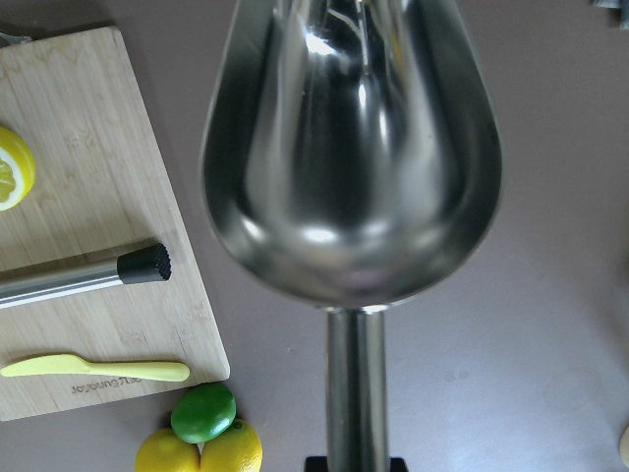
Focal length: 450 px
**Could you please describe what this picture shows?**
A shiny metal scoop is seen over a grey surface, with a wooden board holding a few kitchen items on the left and some yellow and green fruit near the bottom.

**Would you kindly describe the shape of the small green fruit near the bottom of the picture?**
Oval.

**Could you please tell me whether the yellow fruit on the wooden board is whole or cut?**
It is cut open.

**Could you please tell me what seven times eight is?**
Fifty-six.

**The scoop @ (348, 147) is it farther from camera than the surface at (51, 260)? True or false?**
false

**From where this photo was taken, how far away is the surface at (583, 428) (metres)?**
0.557 m

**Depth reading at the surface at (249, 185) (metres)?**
0.132 m

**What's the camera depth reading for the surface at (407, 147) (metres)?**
0.124 m

